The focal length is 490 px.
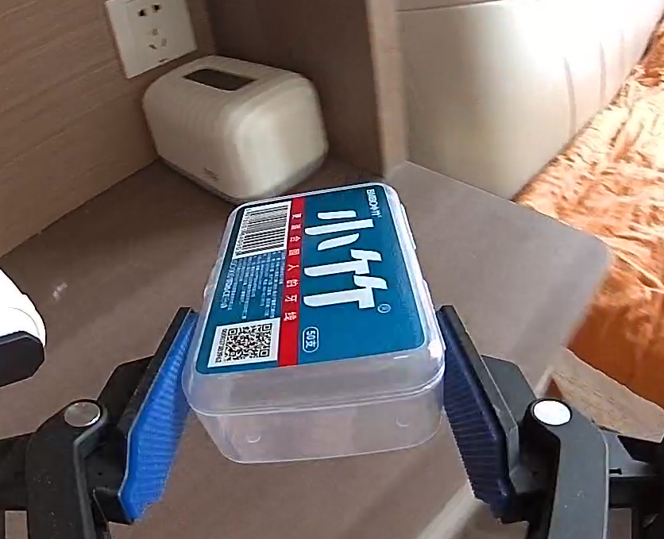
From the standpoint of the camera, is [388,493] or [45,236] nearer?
[388,493]

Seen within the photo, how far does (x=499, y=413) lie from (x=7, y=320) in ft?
0.488

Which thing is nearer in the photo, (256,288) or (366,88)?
(256,288)

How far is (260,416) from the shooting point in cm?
9.7

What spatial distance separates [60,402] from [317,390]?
270 mm

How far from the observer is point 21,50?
1.104 ft

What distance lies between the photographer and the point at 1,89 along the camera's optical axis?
0.339 metres

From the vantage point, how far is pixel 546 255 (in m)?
0.332

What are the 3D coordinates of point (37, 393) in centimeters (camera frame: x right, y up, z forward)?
(-20.4, -9.4, 29.2)

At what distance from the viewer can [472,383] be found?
92 millimetres

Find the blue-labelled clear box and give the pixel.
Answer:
(319, 315)

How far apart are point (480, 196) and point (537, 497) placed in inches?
13.74

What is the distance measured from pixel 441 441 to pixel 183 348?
7.27 inches

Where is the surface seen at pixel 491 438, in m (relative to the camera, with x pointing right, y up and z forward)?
(0.027, -0.030, 0.078)

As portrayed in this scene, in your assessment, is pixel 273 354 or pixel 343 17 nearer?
pixel 273 354

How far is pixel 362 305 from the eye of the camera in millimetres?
106

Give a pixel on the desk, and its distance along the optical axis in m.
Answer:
(129,252), 0.393 m

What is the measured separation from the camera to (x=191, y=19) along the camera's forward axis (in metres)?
0.444

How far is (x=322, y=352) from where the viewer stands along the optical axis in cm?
9.7

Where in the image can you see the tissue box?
(236, 140)
